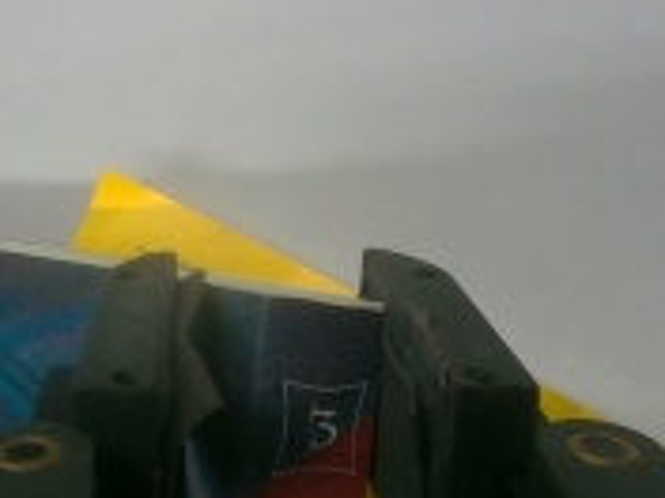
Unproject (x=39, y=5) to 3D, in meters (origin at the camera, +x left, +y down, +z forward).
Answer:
(0.082, -0.069, 0.222)

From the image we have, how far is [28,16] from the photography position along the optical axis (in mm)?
223

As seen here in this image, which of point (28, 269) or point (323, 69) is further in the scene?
point (323, 69)

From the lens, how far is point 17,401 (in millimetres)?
150

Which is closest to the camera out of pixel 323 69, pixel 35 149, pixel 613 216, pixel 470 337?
pixel 470 337

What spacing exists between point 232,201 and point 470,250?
54mm

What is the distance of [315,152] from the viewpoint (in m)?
0.18

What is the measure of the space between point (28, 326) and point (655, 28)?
0.13 meters

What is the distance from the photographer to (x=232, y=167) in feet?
0.61

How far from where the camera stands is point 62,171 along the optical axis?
0.21 metres

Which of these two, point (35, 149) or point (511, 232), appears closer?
point (511, 232)

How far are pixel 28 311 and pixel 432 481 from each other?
103mm

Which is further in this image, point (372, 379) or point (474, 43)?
point (474, 43)

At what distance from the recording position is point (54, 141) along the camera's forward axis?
0.685ft

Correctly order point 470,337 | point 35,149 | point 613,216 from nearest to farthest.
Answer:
point 470,337 → point 613,216 → point 35,149

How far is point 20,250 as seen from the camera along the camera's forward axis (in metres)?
0.16

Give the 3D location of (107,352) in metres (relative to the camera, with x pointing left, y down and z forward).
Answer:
(0.022, 0.010, 0.078)

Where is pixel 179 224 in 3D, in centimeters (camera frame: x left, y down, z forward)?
(3.1, -0.5, 16.5)

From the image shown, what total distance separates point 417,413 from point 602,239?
81 millimetres

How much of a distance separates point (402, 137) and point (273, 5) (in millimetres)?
47

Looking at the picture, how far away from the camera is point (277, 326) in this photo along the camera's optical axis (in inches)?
3.50

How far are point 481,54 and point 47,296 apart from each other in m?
0.10

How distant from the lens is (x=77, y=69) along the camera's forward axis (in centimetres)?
21.1
